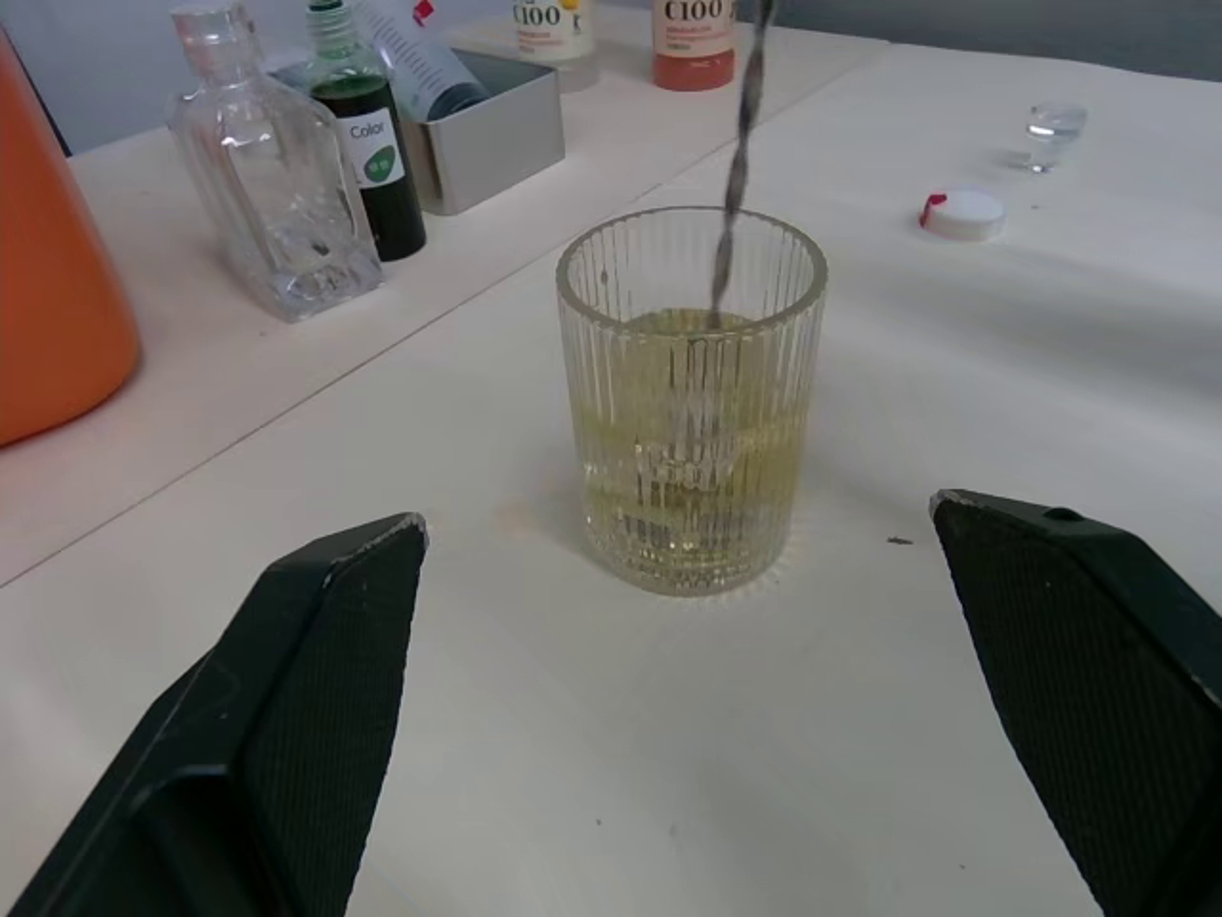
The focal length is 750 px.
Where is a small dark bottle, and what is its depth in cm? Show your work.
Pixel: (365, 155)
Endpoints: (341, 136), (398, 112)
Size in the image = sqrt((398 - 341)^2 + (136 - 112)^2) = 62 px
Physical size: about 3.0 cm
Depth = focal length * physical size / size in the image = 750 * 3.0 / 62 = 36.3 cm
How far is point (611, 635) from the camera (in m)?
0.223
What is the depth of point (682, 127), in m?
0.513
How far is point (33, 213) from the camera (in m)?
0.273
